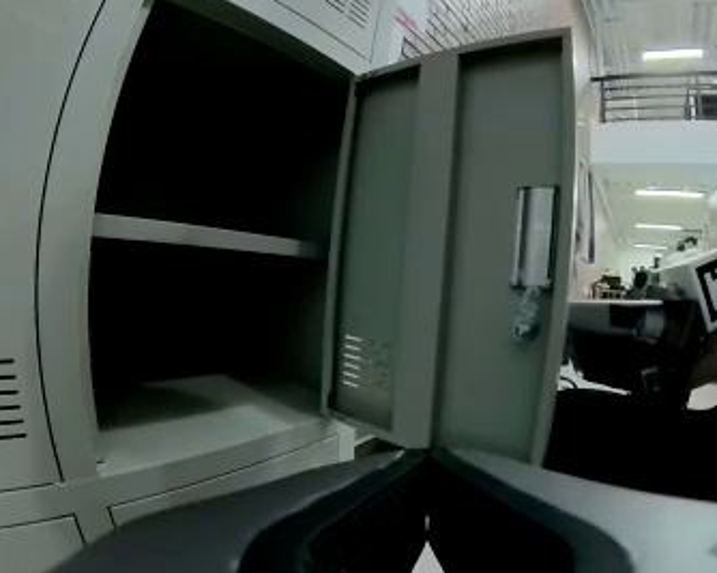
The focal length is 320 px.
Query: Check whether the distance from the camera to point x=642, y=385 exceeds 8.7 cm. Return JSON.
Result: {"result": true}
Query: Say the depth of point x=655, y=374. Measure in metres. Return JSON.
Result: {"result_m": 0.199}
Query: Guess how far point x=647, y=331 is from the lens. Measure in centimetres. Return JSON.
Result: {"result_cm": 19.5}
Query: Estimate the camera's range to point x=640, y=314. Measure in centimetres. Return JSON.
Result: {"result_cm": 19.7}
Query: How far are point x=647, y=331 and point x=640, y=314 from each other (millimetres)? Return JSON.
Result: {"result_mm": 16}
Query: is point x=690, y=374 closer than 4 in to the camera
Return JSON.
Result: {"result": false}
